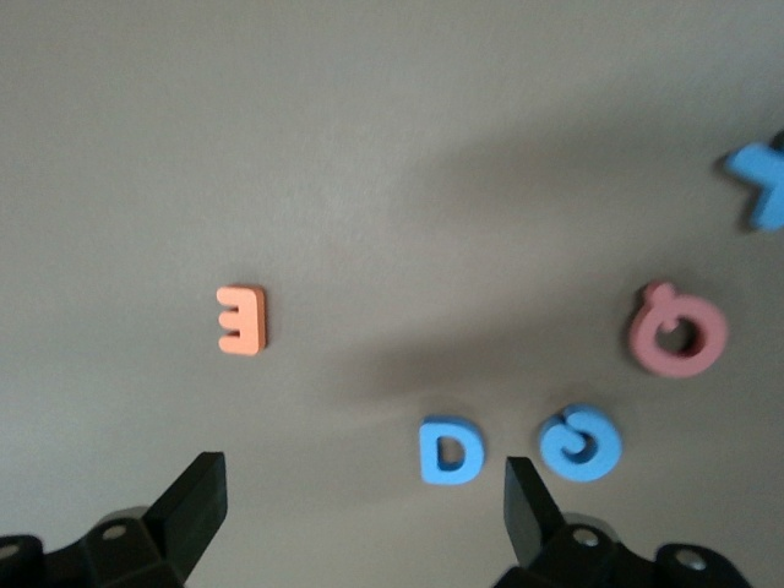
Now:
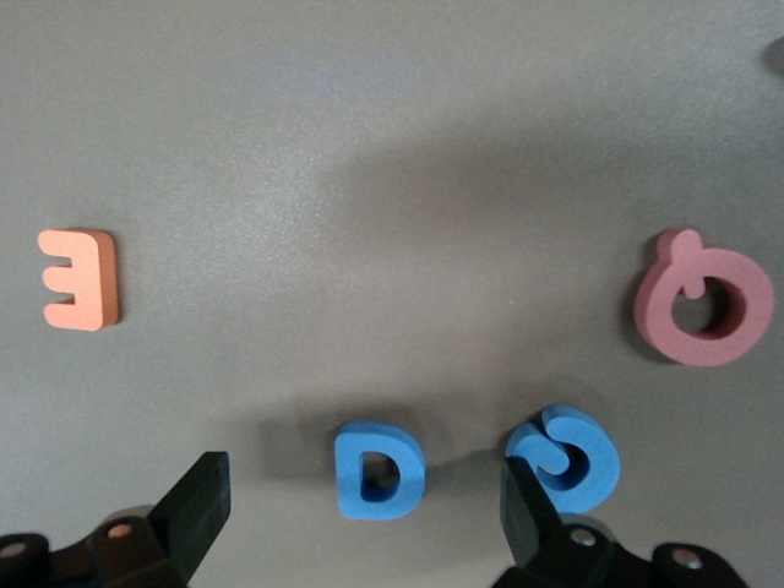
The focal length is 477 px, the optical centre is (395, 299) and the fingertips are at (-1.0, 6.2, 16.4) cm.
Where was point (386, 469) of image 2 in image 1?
[456, 447]
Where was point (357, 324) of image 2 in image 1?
[433, 347]
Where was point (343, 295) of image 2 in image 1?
[424, 328]
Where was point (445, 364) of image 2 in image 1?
[496, 375]
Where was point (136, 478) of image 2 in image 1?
[276, 456]
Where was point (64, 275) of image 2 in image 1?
[233, 317]
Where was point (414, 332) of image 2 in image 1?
[474, 353]
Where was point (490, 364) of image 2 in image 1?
[528, 375]
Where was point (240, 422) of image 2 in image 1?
[349, 415]
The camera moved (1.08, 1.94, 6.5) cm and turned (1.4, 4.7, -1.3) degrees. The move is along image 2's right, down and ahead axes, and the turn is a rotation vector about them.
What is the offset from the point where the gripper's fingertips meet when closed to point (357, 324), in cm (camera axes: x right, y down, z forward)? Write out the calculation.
Match in image 1: (433, 347)
Lens distortion: small
With the camera's turn undone = (433, 347) rotated by (-1.4, -4.7, 1.3) degrees = (393, 359)
Parallax in x = 393 - 357 = 36 px
Pixels from centre = 393 - 395 = -2 px
Depth = (focal length × move right - pixels from centre × move ahead) / parallax = (477 × 1.08 - (-2) × 6.5) / 36 = (515.16 - (-13)) / 36 = 528.16 / 36 = 14.7 cm
Right of the camera = (x - centre x) × depth / focal length = (357 - 395) × 14.7 / 477 = -1.2 cm
Down from the camera = (y - centre y) × depth / focal length = (324 - 299) × 14.7 / 477 = 0.8 cm
From the fingertips = (right, down, depth) - fingertips = (-1.2, 0.8, 14.7) - (-1.0, 6.2, 16.4) = (-0.2, -5.4, -1.7) cm
Between the fingers? no
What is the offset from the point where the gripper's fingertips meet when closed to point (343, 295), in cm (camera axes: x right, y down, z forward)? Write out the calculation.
Match in image 1: (424, 328)
Lens distortion: small
With the camera's turn undone = (424, 328) rotated by (-1.4, -4.7, 1.3) degrees = (384, 340)
Parallax in y = 340 - 295 = 45 px
Pixels from centre = 340 - 299 = 41 px
Depth = (focal length × move down - pixels from centre × move ahead) / parallax = (477 × 1.94 - 41 × 6.5) / 45 = (925.38 - 266.5) / 45 = 658.88 / 45 = 14.6 cm
Right of the camera = (x - centre x) × depth / focal length = (343 - 395) × 14.6 / 477 = -1.6 cm
Down from the camera = (y - centre y) × depth / focal length = (295 - 299) × 14.6 / 477 = -0.1 cm
From the fingertips = (right, down, depth) - fingertips = (-1.6, -0.1, 14.6) - (-1.0, 6.2, 16.4) = (-0.6, -6.3, -1.8) cm
Between the fingers? no
